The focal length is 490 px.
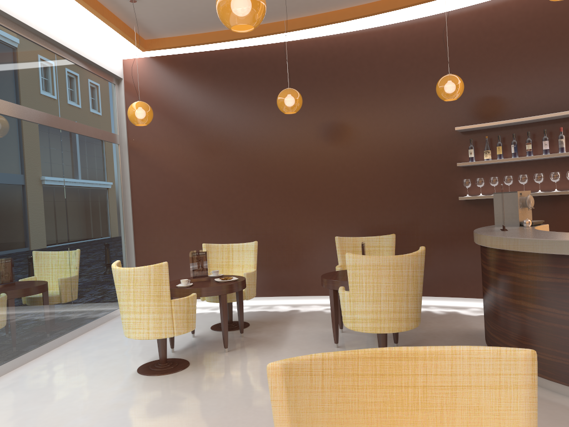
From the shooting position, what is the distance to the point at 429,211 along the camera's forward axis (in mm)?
6559

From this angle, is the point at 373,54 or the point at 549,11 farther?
the point at 373,54

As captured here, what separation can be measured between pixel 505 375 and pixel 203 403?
281 cm

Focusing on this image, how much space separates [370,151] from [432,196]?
1034mm

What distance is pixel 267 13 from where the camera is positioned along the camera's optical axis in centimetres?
655

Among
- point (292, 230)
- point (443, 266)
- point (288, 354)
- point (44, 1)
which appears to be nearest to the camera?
point (288, 354)

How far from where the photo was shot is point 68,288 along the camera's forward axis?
584 centimetres

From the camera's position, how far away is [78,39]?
245 inches

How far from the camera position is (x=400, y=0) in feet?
20.5

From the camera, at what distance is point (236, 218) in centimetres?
734

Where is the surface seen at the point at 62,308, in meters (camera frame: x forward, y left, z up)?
(5.69, 2.56, -1.09)

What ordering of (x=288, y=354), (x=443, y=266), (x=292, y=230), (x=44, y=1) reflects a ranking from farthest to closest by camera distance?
(x=292, y=230)
(x=443, y=266)
(x=44, y=1)
(x=288, y=354)

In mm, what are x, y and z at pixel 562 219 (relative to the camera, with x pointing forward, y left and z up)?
(5674, -3202, -74)

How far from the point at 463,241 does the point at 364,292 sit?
9.47 ft

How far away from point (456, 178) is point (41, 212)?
5.00m

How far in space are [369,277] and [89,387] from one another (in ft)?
8.30

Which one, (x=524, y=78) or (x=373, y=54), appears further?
(x=373, y=54)

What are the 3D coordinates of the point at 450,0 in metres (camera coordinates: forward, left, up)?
(6.19, -2.08, 2.67)

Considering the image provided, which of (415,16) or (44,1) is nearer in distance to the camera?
(44,1)

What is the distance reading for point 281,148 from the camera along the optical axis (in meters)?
7.19

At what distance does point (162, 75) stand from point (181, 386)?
4.96 m

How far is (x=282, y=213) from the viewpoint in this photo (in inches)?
284

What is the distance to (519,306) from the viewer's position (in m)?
3.72
